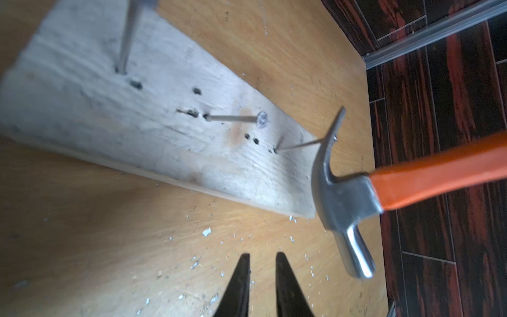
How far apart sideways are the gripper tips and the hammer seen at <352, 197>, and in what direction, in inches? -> Right 2.4 in.
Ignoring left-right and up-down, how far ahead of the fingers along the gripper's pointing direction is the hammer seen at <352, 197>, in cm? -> 3.1 cm.
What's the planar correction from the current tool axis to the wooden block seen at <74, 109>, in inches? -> Left 3.3 in / up 2.8 in.
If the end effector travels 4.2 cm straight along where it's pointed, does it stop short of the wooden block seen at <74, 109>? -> No.
